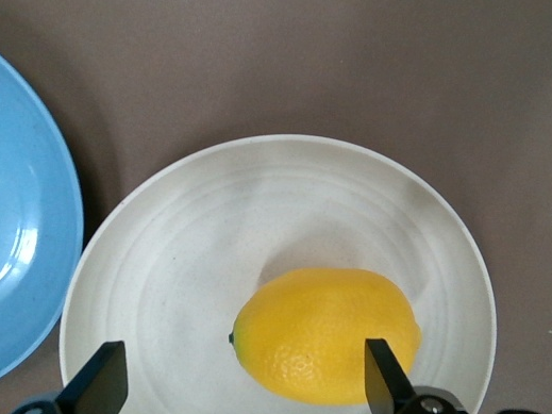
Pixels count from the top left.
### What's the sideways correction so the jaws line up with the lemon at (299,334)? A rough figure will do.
Right 22mm

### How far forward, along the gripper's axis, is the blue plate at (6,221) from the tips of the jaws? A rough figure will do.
51mm

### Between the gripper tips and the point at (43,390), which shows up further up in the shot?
The gripper tips

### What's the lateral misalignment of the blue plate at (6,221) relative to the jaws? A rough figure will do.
Left 125mm

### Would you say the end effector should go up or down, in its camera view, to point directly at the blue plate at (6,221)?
Up

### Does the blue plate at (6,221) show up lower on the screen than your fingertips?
No

